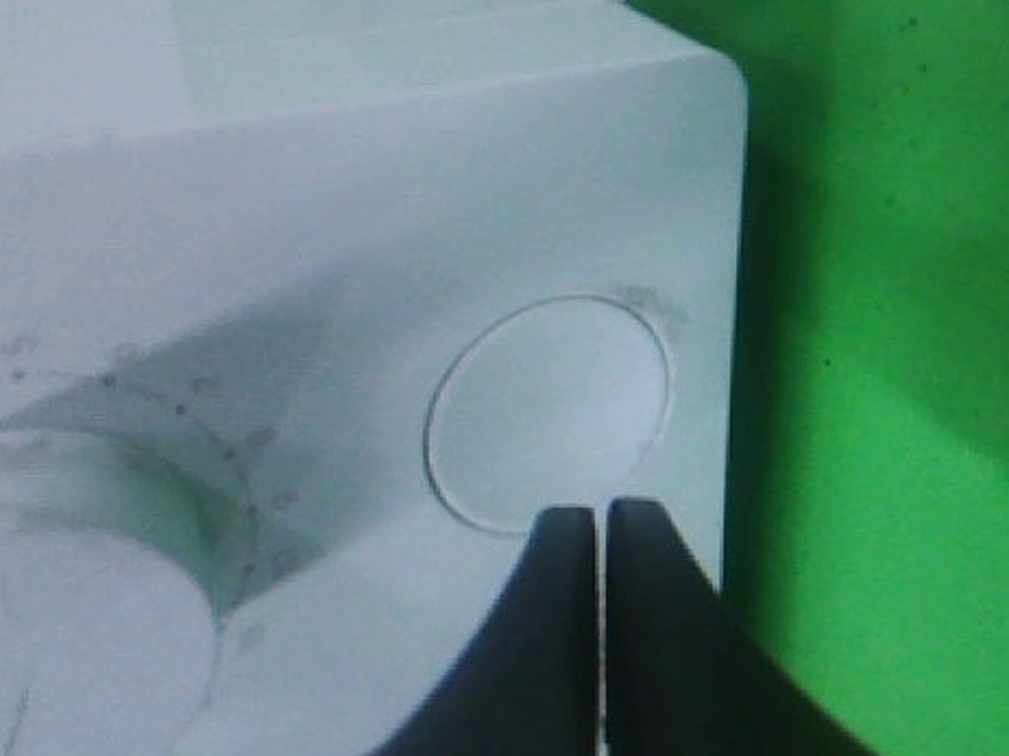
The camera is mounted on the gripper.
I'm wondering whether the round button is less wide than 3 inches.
yes
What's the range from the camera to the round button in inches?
about 5.4 inches
